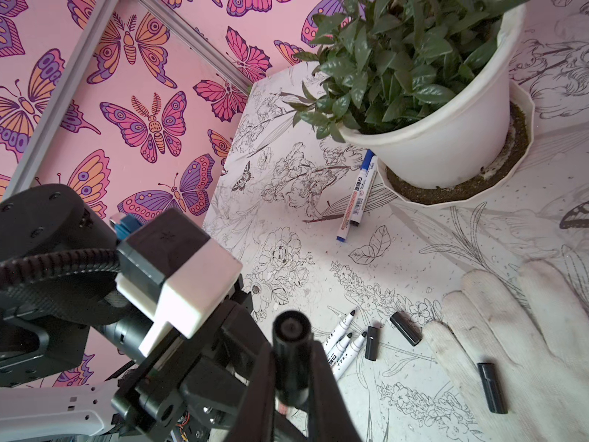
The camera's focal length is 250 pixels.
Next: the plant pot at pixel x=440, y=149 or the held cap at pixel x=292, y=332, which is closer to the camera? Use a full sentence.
Depth-wise, of the plant pot at pixel x=440, y=149 and the held cap at pixel x=292, y=332, the nearer is the held cap.
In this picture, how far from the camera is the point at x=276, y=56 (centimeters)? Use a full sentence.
Seen from the camera, the point at x=276, y=56 lies at a depth of 65.6 centimeters.
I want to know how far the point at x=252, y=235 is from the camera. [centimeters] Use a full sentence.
The camera sees the point at x=252, y=235 at a depth of 54.4 centimeters.
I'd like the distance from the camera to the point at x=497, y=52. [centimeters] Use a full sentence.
In this image, the depth of the point at x=497, y=52 is roughly 17.0 centimeters.
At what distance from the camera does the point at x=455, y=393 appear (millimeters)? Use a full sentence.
The point at x=455, y=393 has a depth from the camera of 246 millimeters.
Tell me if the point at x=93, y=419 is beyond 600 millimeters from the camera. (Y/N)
N.
